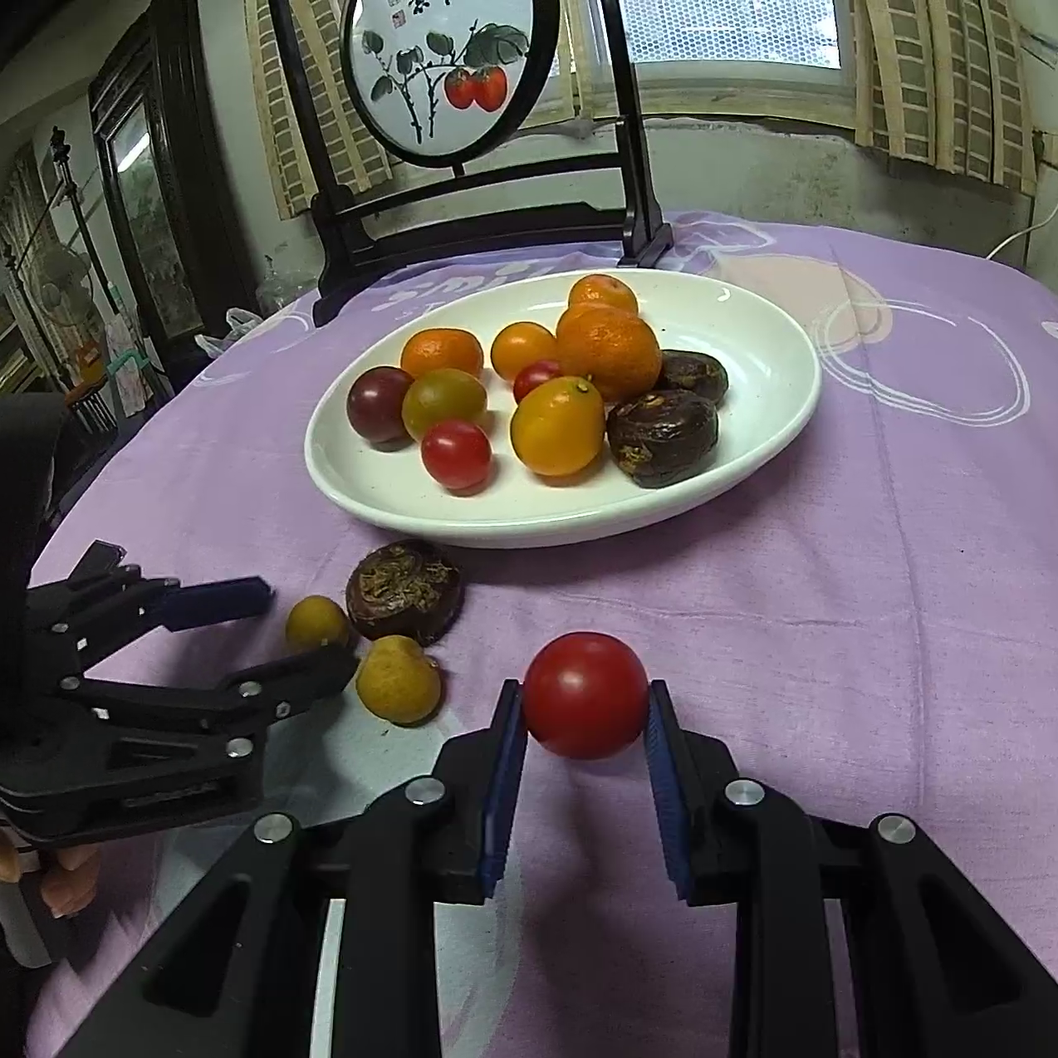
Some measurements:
(1) Is the red tomato located at (585, 688) more than 5.9 centimetres wide, edge to edge?
Solution: no
(2) Estimate the distance between the camera and the dark brown fruit located at (663, 433). Round it. Answer in a sentence.
Solution: In this image, the depth of the dark brown fruit located at (663, 433) is roughly 18 centimetres.
(3) checking depth order, the red tomato located at (585, 688) or the yellow fruit located at (396, 683) nearer the camera? Answer in a sentence.
Solution: The red tomato located at (585, 688) and the yellow fruit located at (396, 683) differ in depth, and the closer of them is the red tomato.
(4) Give me the range from the camera to the fruit-laden plate. Round it. Answer in a sentence.
Solution: The depth of the fruit-laden plate is 23 centimetres.
